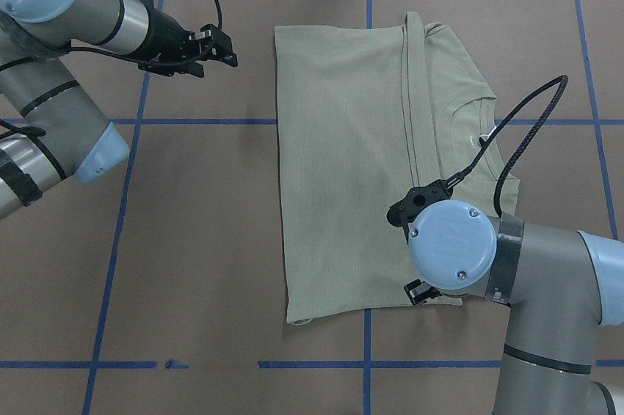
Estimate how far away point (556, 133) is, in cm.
89.5
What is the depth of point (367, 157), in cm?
86.2
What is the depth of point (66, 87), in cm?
61.6
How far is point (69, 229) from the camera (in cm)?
82.4
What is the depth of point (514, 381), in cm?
43.6
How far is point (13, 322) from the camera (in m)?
0.771
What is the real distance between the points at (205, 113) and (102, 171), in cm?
29.1
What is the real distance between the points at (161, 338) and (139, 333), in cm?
3.4
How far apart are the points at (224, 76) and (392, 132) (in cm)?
32.4
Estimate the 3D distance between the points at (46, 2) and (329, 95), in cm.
44.7
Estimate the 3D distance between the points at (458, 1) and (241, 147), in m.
0.495
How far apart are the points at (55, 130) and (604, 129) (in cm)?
82.7
